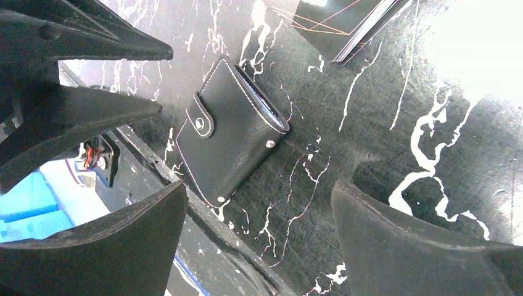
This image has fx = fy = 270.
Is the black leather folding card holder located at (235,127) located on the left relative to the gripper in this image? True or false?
True
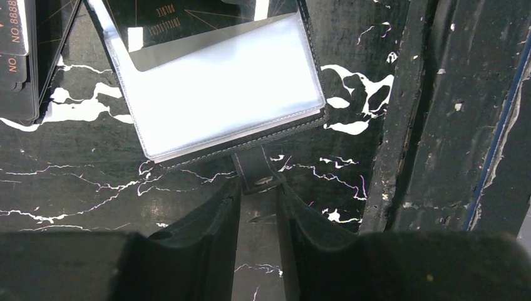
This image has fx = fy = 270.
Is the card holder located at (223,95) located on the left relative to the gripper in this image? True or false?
True
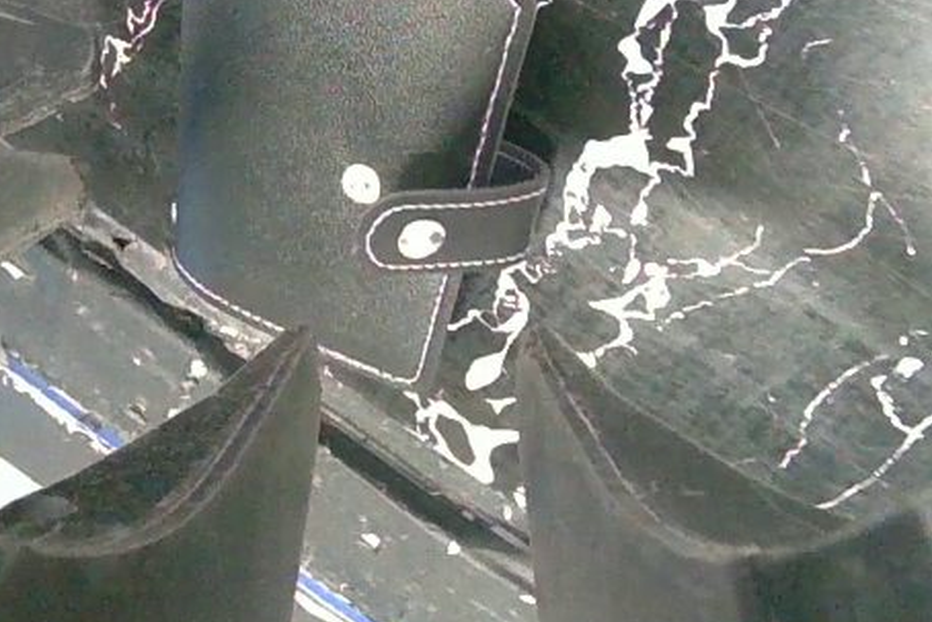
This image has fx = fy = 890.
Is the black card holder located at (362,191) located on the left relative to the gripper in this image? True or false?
True
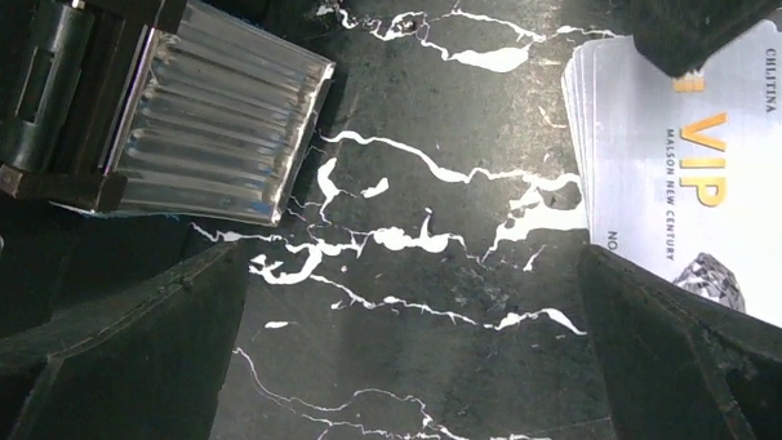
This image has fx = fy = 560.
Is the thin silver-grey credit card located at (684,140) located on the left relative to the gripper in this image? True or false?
False
